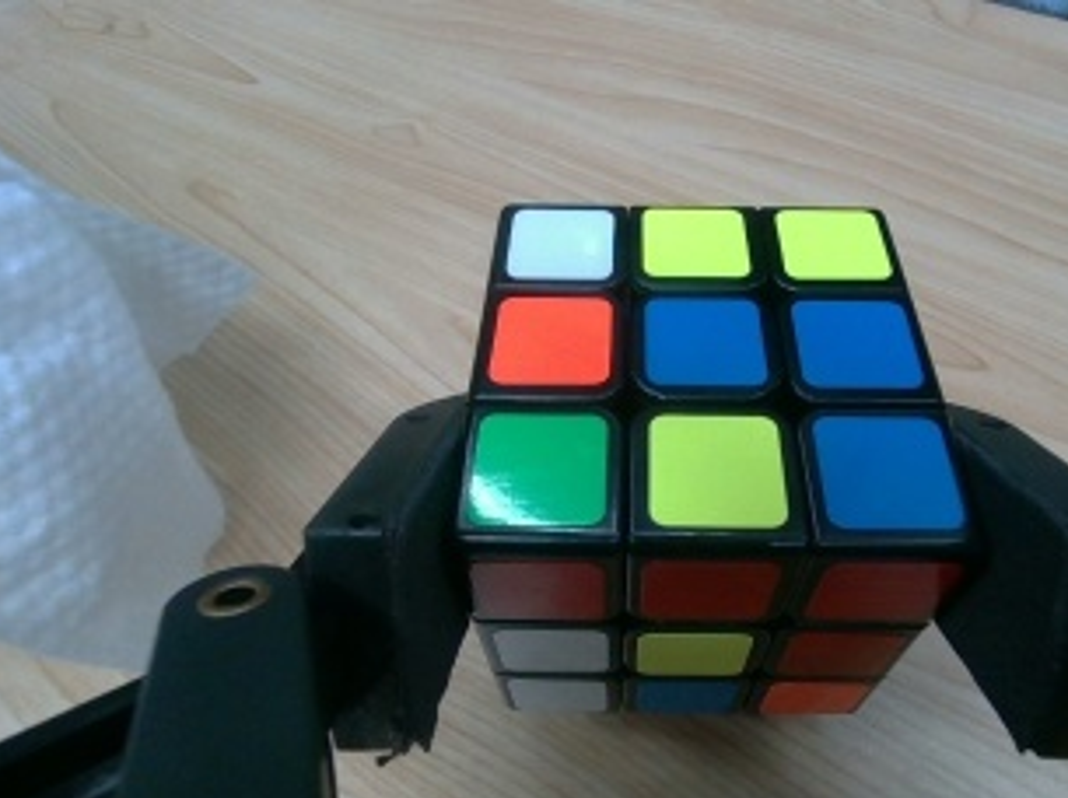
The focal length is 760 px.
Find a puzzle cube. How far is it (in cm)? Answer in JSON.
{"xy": [716, 516], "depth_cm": 7.0}
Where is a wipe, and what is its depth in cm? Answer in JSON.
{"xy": [50, 502], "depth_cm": 11.9}
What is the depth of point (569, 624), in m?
0.083
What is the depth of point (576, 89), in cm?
27.4
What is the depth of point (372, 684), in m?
0.065
